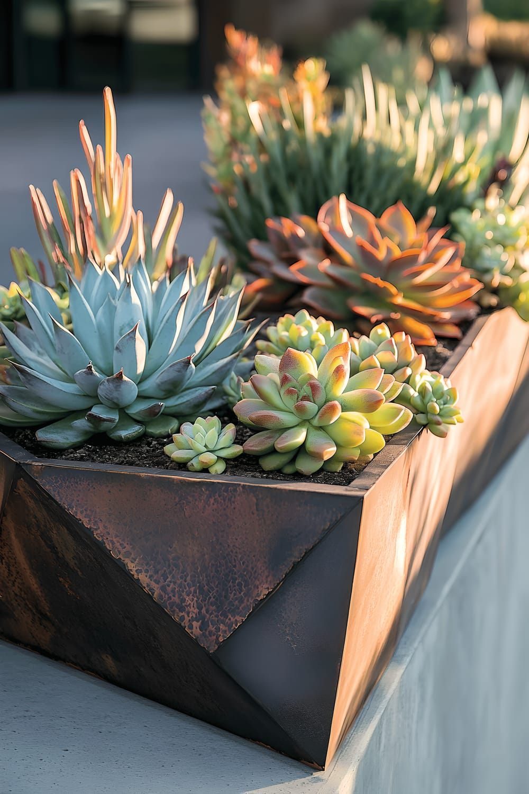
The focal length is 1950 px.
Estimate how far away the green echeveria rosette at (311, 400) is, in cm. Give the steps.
Edge pixels: (234, 412), (412, 413)
Actual size ~ 16.2 cm
Size in pixels = sqrt((412 - 234)**2 + (413 - 412)**2) = 178 px
Distance from the camera = focal length * actual size / size in pixels = 1950 * 16.2 / 178 = 177.5 cm
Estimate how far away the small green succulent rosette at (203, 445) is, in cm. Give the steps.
Edge pixels: (163, 447), (242, 447)
Actual size ~ 7.2 cm
Size in pixels = 242 - 163 = 79 px
Distance from the camera = focal length * actual size / size in pixels = 1950 * 7.2 / 79 = 177.7 cm
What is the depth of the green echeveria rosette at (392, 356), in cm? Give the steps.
Edge pixels: (350, 360), (425, 360)
Actual size ~ 7.3 cm
Size in pixels = 425 - 350 = 75 px
Distance from the camera = focal length * actual size / size in pixels = 1950 * 7.3 / 75 = 189.8 cm
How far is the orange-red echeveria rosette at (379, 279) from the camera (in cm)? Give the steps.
Edge pixels: (248, 249), (476, 304)
Actual size ~ 25.6 cm
Size in pixels = sqrt((476 - 248)**2 + (304 - 249)**2) = 235 px
Distance from the camera = focal length * actual size / size in pixels = 1950 * 25.6 / 235 = 212.4 cm
